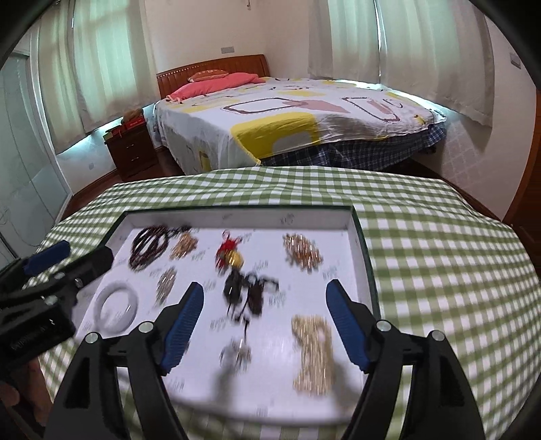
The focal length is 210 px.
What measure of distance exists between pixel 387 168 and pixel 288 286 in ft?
2.726

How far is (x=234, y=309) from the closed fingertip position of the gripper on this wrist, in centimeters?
7.1

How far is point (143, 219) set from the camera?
279 mm

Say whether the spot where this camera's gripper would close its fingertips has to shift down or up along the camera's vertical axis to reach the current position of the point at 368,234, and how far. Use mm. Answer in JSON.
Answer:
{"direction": "up", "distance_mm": 35}

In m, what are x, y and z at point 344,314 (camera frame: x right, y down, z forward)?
(0.037, 0.037, 0.083)

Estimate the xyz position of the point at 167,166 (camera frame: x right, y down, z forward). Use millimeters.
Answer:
(-913, -632, 1761)

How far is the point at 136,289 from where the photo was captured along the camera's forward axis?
208 millimetres

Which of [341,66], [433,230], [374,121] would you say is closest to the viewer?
[433,230]

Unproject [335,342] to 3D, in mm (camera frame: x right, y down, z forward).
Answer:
(61, 92, 149)

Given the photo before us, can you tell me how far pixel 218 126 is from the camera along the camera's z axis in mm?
423

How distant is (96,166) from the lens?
170.4 cm

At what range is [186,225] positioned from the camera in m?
0.273

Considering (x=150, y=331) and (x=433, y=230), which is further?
(x=433, y=230)

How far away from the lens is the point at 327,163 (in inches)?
19.58

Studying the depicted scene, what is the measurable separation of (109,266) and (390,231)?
11.43 inches

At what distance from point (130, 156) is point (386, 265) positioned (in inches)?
86.03

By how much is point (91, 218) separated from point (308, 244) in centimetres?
45.7

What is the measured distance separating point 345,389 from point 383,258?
0.146 m

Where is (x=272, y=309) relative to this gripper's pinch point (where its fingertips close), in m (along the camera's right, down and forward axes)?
(0.007, 0.033, 0.051)

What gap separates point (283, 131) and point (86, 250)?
1.553ft

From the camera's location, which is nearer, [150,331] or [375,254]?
[150,331]

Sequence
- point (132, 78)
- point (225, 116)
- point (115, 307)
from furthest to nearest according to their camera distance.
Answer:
point (132, 78) > point (225, 116) > point (115, 307)

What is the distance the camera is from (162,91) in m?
1.648

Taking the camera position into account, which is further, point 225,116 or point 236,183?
point 225,116

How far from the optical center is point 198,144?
57.0 centimetres

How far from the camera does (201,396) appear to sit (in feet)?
0.410

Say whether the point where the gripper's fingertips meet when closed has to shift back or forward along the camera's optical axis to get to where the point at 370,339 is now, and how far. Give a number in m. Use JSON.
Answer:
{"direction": "back", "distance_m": 0.065}
